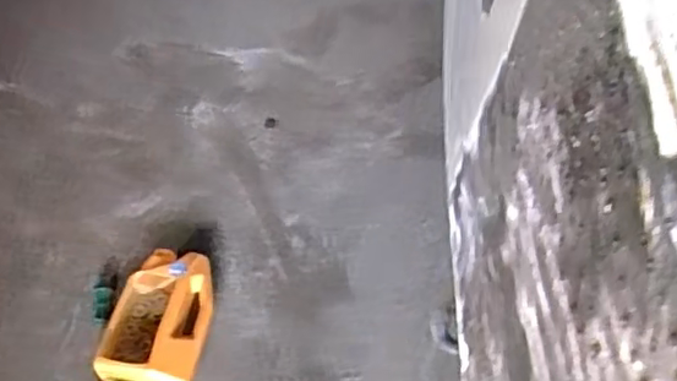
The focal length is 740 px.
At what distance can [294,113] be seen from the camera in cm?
162.3

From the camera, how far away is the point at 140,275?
1318 mm

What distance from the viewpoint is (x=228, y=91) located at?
1.701 metres

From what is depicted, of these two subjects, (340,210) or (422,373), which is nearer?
(422,373)

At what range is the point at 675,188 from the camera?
0.492 ft

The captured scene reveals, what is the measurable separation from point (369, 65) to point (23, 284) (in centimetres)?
85.8

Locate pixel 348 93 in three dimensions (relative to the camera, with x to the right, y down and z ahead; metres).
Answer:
(0.022, -0.214, 1.644)

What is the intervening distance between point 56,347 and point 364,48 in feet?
2.991

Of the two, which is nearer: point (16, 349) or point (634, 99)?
point (634, 99)

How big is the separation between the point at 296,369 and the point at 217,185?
0.446 metres

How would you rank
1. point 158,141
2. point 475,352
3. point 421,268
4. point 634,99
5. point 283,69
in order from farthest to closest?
point 283,69 → point 158,141 → point 421,268 → point 475,352 → point 634,99

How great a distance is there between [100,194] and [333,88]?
0.547 m

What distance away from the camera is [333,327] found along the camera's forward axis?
4.278 ft

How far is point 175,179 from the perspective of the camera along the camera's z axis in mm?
1532

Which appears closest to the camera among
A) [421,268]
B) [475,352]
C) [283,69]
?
[475,352]

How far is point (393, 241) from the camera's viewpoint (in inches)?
55.34

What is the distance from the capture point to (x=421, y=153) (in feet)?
5.126

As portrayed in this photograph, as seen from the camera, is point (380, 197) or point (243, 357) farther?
point (380, 197)

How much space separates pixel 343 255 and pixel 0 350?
24.79 inches

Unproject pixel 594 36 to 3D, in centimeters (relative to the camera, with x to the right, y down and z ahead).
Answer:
(6.7, -4.0, 19.4)

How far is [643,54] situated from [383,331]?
45.27 inches

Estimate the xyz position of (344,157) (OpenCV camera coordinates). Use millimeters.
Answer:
(13, -70, 1563)

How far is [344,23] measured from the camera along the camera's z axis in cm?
173.5
